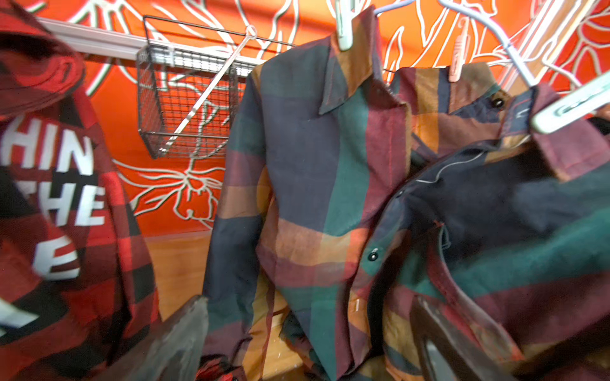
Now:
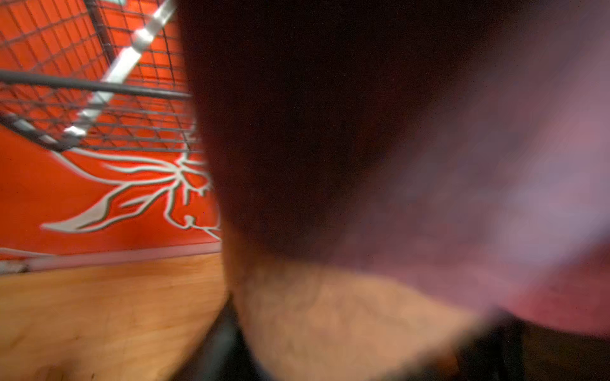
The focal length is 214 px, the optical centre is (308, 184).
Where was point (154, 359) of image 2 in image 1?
[174, 291]
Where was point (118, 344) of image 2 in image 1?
hidden
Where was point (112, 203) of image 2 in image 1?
[140, 200]
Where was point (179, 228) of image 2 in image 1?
[182, 218]
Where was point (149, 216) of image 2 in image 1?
[163, 209]
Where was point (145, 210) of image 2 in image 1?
[160, 205]
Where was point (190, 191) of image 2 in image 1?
[191, 192]
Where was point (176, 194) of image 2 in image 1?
[183, 193]
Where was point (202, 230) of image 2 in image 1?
[198, 220]
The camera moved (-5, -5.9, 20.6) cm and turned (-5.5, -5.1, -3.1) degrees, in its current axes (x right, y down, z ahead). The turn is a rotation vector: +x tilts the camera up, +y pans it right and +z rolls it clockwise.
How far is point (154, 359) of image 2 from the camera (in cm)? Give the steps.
In image 1: (174, 291)
Lens distortion: small, but non-square pixels can throw off triangulation
Depth ≈ 26.6 cm
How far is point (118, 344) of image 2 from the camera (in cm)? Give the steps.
In image 1: hidden, so can't triangulate
Depth ≈ 27.0 cm
